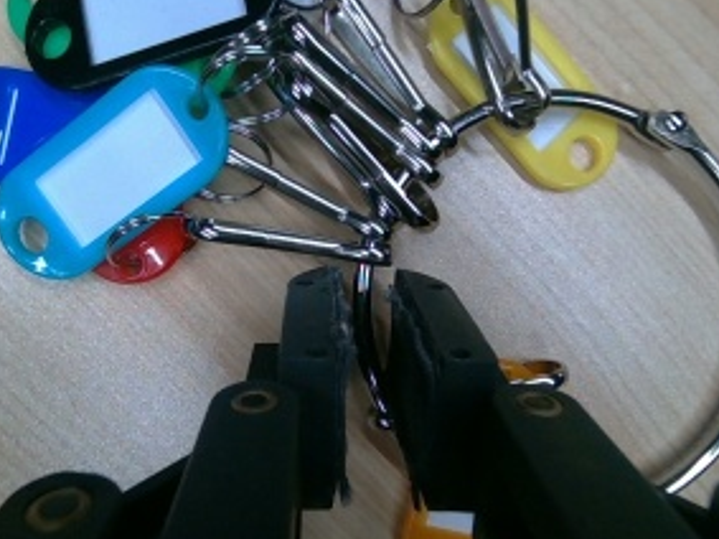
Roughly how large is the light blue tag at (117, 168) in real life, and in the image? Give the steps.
Actual size: about 4.7 cm
Opposite edges: (7, 251), (214, 96)
Size in the image = sqrt((214 - 7)^2 + (251 - 96)^2) = 259 px
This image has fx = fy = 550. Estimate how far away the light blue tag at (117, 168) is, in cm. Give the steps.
Depth = focal length * actual size / size in the image = 550 * 4.7 / 259 = 10.0 cm
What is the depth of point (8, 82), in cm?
10.1
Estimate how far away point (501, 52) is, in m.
0.10
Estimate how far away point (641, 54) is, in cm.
11.4
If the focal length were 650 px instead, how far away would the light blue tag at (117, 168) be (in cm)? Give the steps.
Depth = focal length * actual size / size in the image = 650 * 4.7 / 259 = 11.8 cm
